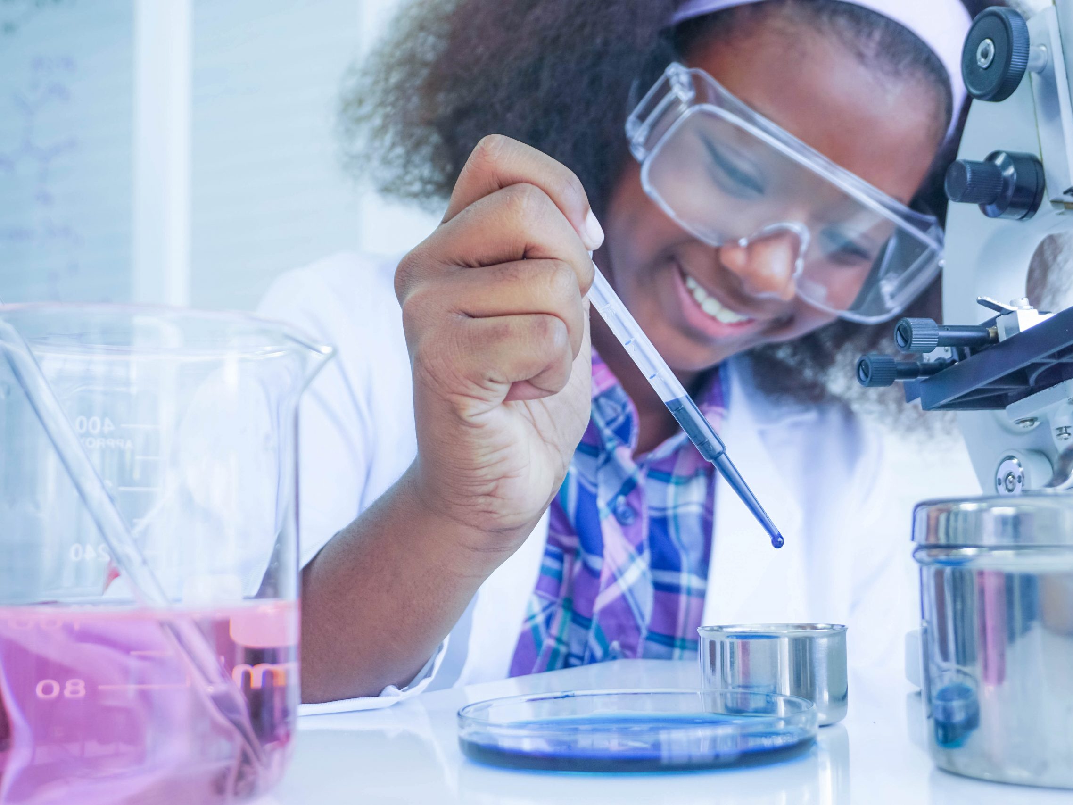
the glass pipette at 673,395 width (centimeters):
0.8
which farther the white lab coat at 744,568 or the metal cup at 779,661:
white lab coat
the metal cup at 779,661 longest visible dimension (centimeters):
4.2
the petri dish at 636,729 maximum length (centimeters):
9.1
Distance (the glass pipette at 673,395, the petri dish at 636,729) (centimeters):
14.2
